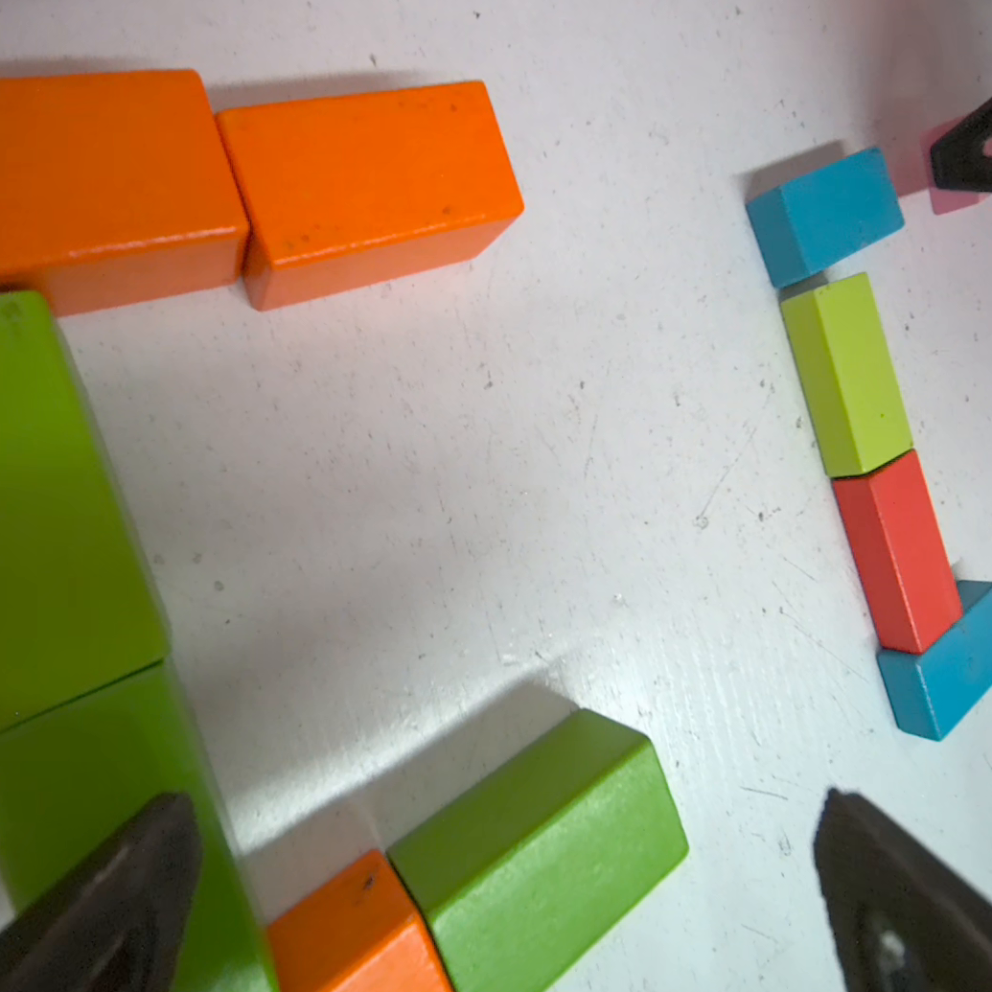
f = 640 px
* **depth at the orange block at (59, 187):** 104 mm
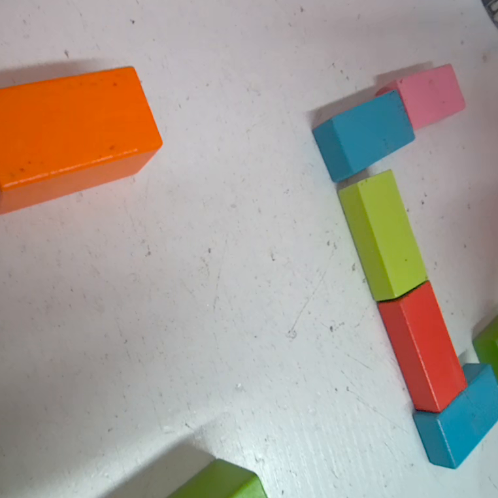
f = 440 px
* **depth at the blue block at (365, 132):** 226 mm
